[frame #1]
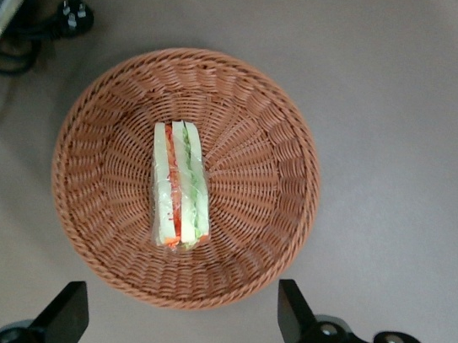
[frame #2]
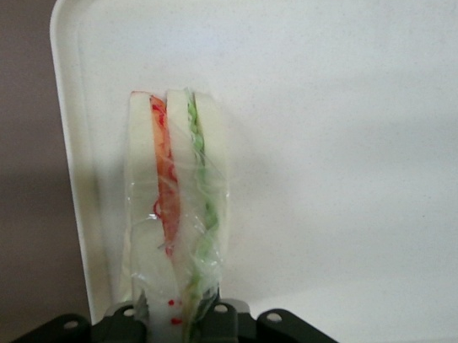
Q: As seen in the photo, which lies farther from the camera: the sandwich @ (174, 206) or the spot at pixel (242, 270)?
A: spot at pixel (242, 270)
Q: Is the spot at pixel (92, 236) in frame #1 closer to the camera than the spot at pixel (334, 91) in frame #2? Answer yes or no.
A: No.
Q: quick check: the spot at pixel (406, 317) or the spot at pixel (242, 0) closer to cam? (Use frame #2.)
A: spot at pixel (242, 0)
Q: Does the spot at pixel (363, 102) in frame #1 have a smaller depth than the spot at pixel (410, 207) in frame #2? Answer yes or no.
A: No.
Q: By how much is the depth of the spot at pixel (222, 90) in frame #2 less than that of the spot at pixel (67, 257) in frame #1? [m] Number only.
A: 0.233
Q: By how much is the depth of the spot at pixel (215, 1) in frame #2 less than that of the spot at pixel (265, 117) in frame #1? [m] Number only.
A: 0.181
